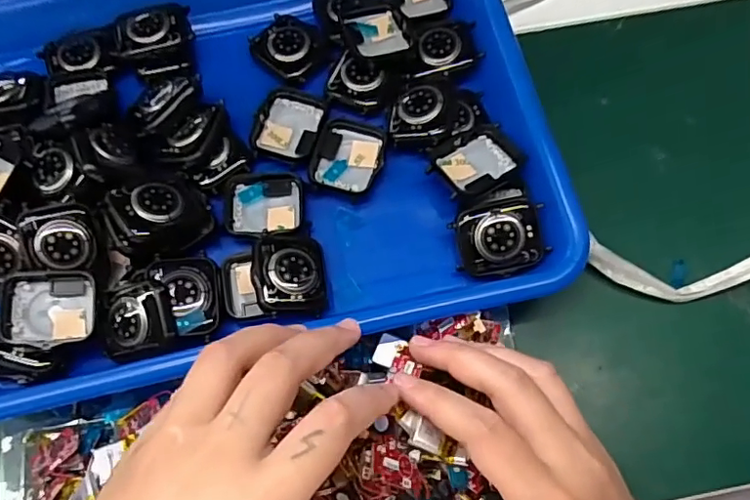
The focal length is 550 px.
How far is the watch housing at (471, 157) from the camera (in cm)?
29.2
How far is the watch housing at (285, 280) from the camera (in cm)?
27.8
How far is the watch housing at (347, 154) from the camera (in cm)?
30.2
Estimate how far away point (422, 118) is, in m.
0.297
